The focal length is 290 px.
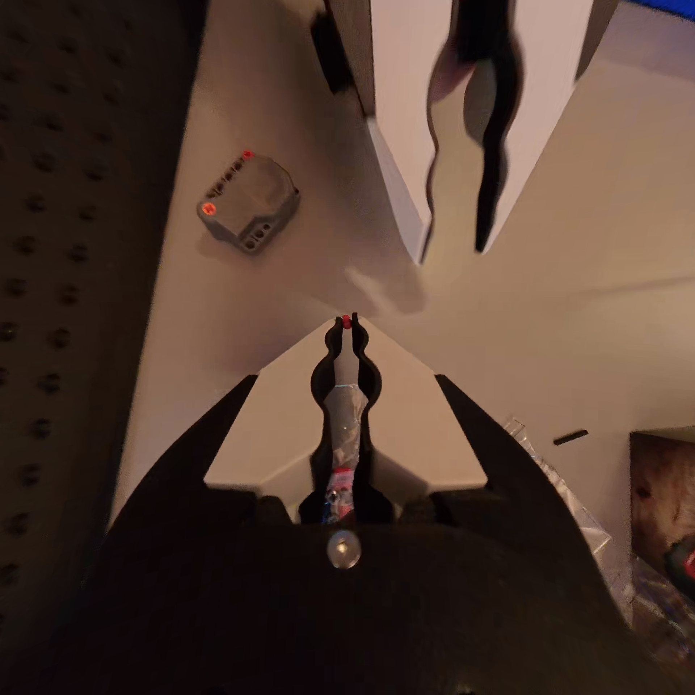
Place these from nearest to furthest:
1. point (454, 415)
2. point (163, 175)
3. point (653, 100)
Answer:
1. point (454, 415)
2. point (163, 175)
3. point (653, 100)

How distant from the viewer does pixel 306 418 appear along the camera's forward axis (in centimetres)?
7.9

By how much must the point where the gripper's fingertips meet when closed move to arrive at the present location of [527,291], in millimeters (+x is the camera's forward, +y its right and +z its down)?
(47, 123, -24)

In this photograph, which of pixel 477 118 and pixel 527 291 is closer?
pixel 477 118

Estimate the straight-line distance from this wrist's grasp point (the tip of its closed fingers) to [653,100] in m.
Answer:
0.302

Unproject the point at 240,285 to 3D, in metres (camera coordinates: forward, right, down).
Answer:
(0.175, -0.064, -0.037)

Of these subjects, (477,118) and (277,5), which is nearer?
(477,118)

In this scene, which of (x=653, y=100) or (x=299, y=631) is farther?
(x=653, y=100)

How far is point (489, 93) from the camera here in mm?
125

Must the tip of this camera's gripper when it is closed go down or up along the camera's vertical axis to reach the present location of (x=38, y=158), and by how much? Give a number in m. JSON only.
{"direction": "up", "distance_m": 0.080}

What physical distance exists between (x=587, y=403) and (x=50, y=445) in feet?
1.013

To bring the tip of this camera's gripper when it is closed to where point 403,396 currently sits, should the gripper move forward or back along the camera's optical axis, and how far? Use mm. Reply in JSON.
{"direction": "back", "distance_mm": 66}

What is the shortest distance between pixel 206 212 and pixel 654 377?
30.9 cm

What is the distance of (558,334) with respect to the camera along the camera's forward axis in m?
0.199

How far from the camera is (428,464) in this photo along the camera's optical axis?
68mm

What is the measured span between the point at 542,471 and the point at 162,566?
3.02 inches

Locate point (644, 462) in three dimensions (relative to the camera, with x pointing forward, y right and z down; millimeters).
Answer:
(189, 192, 74)

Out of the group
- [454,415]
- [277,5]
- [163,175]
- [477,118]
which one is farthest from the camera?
[277,5]

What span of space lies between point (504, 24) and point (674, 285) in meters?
0.232

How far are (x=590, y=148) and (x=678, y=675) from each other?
1.072ft

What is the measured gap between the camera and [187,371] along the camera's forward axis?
16.7 cm

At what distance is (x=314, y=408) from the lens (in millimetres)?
82

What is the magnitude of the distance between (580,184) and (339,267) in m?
0.188

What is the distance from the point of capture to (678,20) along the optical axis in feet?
0.767

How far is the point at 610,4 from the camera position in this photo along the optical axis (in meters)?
0.091

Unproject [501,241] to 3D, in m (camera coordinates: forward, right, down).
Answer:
(0.199, 0.105, -0.073)

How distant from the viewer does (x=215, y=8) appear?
185 millimetres
